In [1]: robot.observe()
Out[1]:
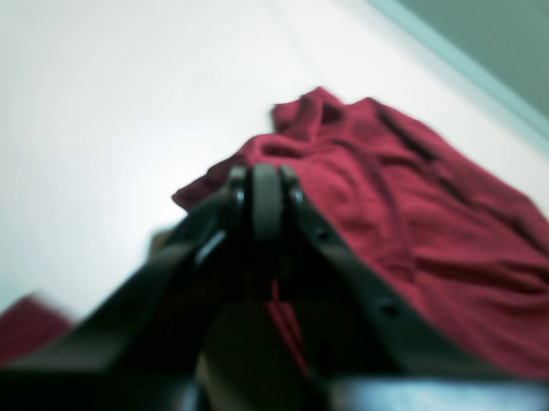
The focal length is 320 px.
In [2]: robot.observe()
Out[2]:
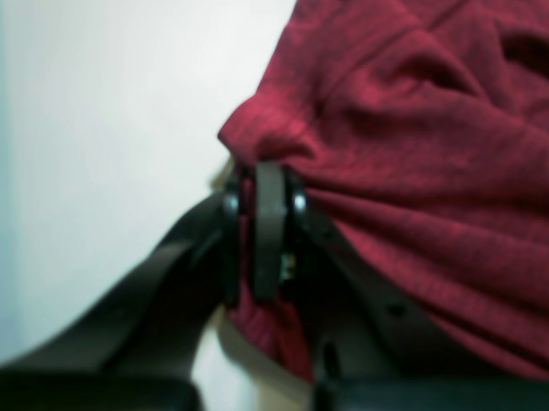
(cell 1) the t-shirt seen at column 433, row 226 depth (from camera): 30.1cm.
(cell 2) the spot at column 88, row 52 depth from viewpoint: 13.6cm.
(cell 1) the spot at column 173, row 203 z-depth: 19.7cm.
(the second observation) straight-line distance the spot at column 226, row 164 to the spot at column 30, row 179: 8.1cm.
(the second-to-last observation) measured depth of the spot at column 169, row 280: 6.8cm.
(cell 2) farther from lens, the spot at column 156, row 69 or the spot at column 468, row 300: The spot at column 156, row 69.
